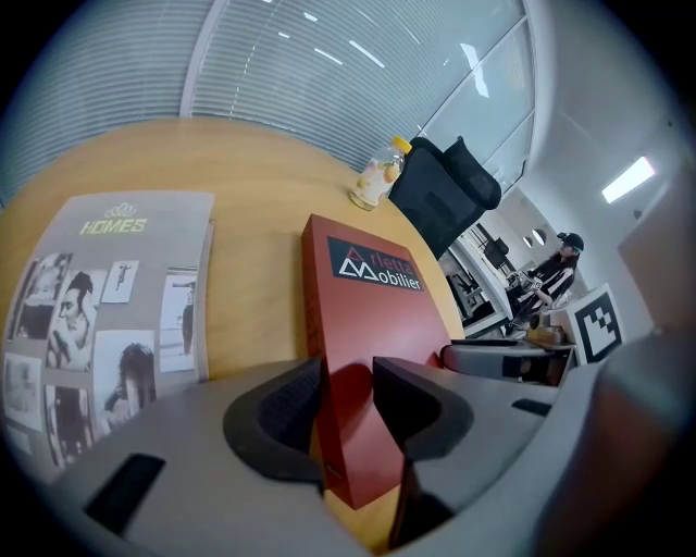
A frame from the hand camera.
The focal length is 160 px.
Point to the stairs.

No stairs in view, so I can't say.

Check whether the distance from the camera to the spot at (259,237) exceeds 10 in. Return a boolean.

false

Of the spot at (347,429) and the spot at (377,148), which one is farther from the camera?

the spot at (377,148)

